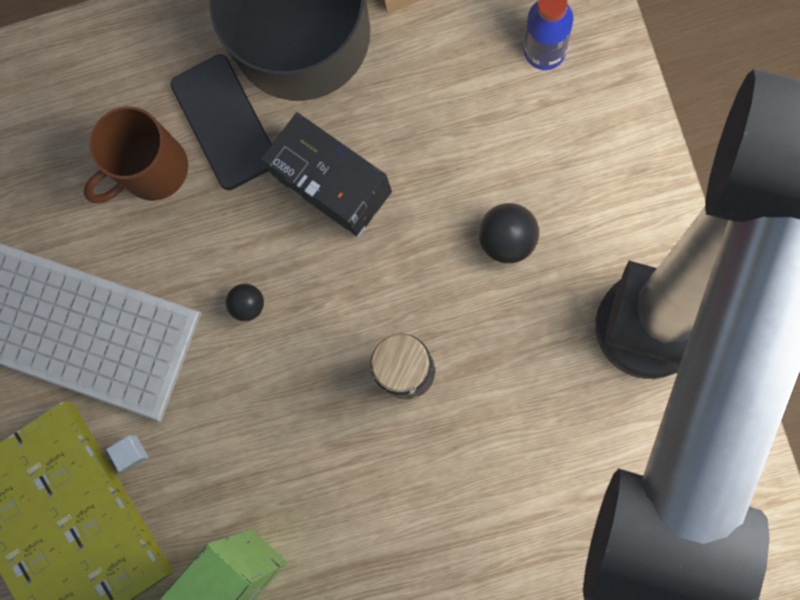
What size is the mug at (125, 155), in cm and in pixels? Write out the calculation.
Actual span ≈ 10.6 cm
Opposite edges: (91, 155), (185, 155)
Apparent span = 185 - 91 = 94 px
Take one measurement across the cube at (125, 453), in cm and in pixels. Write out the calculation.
Actual span ≈ 3.4 cm
Opposite edges: (113, 461), (141, 445)
Apparent span = √((141 - 113)² + (461 - 445)²) = 32 px
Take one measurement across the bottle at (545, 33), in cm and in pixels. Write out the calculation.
Actual span ≈ 4.6 cm
Opposite edges: (526, 32), (569, 36)
Apparent span = √((569 - 526)² + (36 - 32)²) = 43 px
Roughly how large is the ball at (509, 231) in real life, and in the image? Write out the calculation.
Actual span ≈ 6.4 cm
Opposite edges: (509, 203), (509, 263)
Apparent span = 263 - 203 = 60 px
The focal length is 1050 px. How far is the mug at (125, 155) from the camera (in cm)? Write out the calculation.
Depth = focal length · actual span / apparent span = 1050 · 10.6 / 94 = 118.4 cm
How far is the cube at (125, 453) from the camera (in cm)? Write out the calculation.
Depth = focal length · actual span / apparent span = 1050 · 3.4 / 32 = 111.6 cm
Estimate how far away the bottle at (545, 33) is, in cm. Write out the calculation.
Depth = focal length · actual span / apparent span = 1050 · 4.6 / 43 = 112.3 cm
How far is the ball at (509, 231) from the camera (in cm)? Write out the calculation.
Depth = focal length · actual span / apparent span = 1050 · 6.4 / 60 = 112.0 cm
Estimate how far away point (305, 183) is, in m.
1.12
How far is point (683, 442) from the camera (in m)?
0.65
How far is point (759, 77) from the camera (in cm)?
59.6
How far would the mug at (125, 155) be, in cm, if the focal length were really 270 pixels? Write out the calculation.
Depth = focal length · actual span / apparent span = 270 · 10.6 / 94 = 30.4 cm
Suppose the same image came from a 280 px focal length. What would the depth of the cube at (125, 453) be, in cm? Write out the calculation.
Depth = focal length · actual span / apparent span = 280 · 3.4 / 32 = 29.8 cm
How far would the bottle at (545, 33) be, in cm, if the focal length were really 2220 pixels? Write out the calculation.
Depth = focal length · actual span / apparent span = 2220 · 4.6 / 43 = 237.5 cm
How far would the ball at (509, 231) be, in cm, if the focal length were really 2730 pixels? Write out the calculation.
Depth = focal length · actual span / apparent span = 2730 · 6.4 / 60 = 291.2 cm
